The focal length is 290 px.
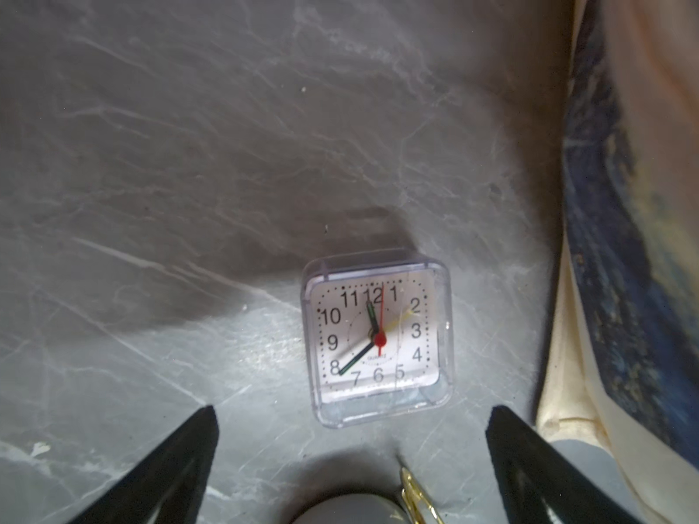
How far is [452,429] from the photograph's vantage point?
170 millimetres

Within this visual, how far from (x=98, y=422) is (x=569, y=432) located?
243 millimetres

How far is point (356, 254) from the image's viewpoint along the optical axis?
13.4 centimetres

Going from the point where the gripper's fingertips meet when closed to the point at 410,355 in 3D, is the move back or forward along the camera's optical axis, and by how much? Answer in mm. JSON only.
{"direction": "forward", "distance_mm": 29}

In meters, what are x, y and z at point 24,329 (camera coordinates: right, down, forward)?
(-0.128, 0.025, 0.119)

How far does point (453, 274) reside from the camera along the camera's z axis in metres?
0.146

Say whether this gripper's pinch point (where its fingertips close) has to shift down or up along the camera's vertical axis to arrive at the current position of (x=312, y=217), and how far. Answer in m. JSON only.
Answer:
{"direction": "up", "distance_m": 0.067}

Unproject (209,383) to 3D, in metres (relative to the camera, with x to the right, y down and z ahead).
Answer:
(-0.064, 0.052, 0.137)

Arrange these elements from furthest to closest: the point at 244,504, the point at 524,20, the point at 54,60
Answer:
the point at 244,504, the point at 524,20, the point at 54,60

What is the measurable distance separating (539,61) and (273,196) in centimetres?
13.1

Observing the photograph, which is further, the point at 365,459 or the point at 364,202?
the point at 365,459

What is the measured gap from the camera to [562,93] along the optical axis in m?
0.134

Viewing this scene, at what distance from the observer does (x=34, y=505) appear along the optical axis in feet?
0.450

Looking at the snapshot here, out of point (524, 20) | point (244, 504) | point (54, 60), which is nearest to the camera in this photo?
point (54, 60)

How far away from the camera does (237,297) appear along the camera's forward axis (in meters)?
0.130

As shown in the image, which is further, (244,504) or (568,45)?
(244,504)

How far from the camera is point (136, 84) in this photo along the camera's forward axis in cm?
10.6

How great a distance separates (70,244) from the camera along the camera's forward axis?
11.5 cm

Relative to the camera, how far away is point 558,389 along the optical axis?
166 mm

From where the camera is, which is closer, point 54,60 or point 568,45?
point 54,60

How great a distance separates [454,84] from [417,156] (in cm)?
3.2

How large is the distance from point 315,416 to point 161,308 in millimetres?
87

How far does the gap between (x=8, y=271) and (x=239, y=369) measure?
9.2 cm

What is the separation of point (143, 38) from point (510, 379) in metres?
0.224

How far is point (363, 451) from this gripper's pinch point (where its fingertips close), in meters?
0.082

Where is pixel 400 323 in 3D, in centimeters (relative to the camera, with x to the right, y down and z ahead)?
(2.1, 2.4, 12.1)

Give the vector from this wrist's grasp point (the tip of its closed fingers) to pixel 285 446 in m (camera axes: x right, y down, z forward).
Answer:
(-0.035, 0.039, 0.056)
